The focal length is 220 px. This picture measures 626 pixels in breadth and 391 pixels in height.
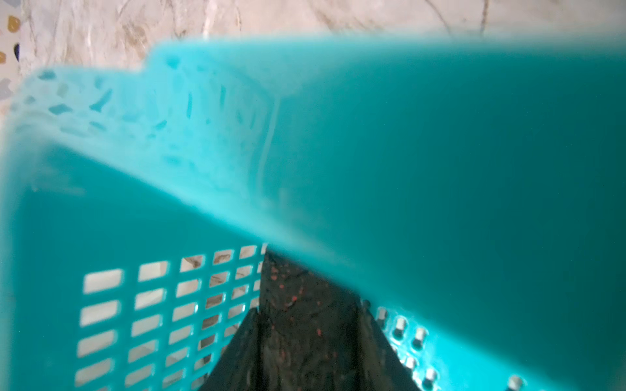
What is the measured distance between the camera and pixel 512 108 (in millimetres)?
92

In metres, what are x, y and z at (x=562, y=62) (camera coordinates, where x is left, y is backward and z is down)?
(-0.098, -0.084, -0.048)

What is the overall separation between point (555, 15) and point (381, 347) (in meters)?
0.133

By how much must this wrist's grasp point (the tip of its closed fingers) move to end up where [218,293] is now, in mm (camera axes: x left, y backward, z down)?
(42, -11, -6)

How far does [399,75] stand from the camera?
111 mm

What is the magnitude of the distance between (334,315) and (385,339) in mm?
18

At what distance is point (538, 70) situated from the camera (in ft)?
0.287

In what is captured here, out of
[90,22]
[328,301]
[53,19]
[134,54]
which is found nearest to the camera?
[328,301]

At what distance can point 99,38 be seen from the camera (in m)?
0.245

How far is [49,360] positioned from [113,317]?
0.016m

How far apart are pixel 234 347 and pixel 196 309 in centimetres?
4.1

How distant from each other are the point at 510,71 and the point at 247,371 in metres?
0.146

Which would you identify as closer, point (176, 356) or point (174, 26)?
point (176, 356)

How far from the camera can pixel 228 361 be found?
0.065 metres

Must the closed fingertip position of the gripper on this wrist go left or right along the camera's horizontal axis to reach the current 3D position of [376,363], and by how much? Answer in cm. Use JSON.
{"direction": "right", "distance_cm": 2.2}

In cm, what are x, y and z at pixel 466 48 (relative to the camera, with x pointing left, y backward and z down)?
(-7.1, -9.8, -6.1)

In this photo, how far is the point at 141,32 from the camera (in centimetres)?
20.8

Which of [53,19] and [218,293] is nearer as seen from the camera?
[218,293]

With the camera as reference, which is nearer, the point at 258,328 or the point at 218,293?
the point at 258,328

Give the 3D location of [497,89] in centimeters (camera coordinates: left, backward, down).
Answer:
(-8.1, -9.4, -4.2)

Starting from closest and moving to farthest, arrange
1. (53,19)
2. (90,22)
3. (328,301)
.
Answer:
(328,301) < (90,22) < (53,19)

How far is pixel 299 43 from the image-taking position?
13.4cm

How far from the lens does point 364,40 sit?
0.117 m

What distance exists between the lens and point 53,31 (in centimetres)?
30.0

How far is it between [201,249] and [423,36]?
0.138 metres

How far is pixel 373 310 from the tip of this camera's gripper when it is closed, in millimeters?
35

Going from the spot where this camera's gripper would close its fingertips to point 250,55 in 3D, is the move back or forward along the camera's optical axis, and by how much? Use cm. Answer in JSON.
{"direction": "forward", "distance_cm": 5.7}
